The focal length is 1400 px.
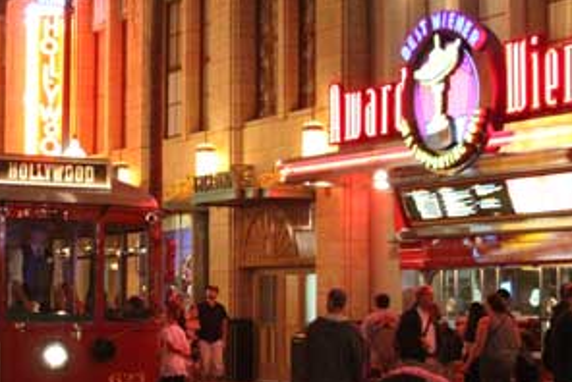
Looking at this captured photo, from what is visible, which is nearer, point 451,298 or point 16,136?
point 451,298

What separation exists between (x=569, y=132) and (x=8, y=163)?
322 inches

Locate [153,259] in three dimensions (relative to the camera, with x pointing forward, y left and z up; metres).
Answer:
(13.52, 1.29, -0.67)

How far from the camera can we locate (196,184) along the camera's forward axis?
88.3 ft

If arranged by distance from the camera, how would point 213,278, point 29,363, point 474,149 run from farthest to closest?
1. point 213,278
2. point 474,149
3. point 29,363

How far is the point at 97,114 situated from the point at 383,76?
10920 millimetres

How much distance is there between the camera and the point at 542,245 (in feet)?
65.6

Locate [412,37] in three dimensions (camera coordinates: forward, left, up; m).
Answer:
(20.74, -1.86, 2.26)

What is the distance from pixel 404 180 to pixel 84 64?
510 inches

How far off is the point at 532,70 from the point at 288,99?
7376 millimetres

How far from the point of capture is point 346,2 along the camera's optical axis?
23918 millimetres

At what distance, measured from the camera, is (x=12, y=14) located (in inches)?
1374

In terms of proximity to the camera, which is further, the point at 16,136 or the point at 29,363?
the point at 16,136

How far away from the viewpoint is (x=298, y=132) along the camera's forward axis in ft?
82.8

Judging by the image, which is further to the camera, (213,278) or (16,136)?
(16,136)

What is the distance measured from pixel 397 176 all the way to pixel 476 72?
108 inches

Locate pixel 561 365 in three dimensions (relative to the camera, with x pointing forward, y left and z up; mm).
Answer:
(13830, -2680, -1707)

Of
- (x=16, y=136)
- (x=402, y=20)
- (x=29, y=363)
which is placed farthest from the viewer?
(x=16, y=136)

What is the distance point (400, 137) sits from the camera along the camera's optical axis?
70.0ft

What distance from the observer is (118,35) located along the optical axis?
3141 cm

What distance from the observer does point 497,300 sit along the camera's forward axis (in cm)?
1673

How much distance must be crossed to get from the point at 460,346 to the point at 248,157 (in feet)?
30.8

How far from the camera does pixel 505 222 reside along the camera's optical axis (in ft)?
67.3
